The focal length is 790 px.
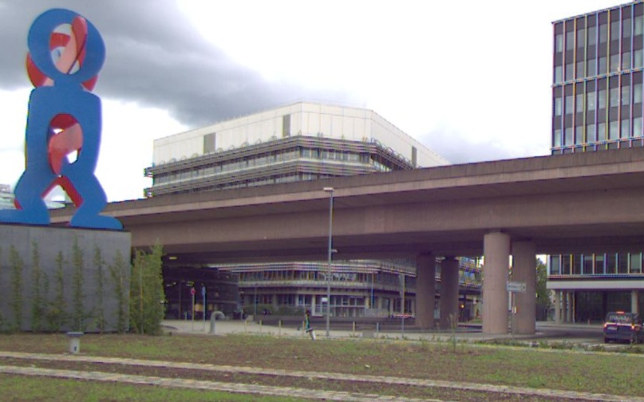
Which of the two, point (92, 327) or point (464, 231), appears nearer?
point (92, 327)

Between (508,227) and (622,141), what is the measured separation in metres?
15.2

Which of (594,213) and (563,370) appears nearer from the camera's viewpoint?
(563,370)

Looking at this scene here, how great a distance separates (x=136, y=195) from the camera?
266 ft

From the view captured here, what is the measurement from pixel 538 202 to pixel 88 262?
143 feet

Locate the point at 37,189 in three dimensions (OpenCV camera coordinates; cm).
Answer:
(-712, -22, 2085)

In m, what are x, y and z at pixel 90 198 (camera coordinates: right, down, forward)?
(-5.47, -0.02, 19.51)

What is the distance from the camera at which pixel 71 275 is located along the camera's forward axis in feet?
59.8

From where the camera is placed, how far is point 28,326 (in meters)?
17.6

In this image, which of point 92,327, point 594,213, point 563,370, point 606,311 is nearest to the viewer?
point 563,370

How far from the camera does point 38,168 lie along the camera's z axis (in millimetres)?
19202

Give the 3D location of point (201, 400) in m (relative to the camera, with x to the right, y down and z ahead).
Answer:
(-1.23, 1.97, 8.05)

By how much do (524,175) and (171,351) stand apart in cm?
4423

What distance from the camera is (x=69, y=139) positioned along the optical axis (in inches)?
791

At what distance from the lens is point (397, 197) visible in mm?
65034

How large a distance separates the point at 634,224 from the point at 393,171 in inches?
728

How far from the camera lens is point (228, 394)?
27.7ft

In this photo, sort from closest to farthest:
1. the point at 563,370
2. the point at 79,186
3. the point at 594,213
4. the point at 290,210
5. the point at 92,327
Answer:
the point at 563,370 < the point at 92,327 < the point at 79,186 < the point at 594,213 < the point at 290,210

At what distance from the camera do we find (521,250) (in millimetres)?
62514

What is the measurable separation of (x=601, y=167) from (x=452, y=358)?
132 feet

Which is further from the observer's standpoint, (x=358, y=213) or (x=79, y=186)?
(x=358, y=213)

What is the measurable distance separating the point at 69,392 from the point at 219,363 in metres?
3.48

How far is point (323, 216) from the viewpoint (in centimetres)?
6987
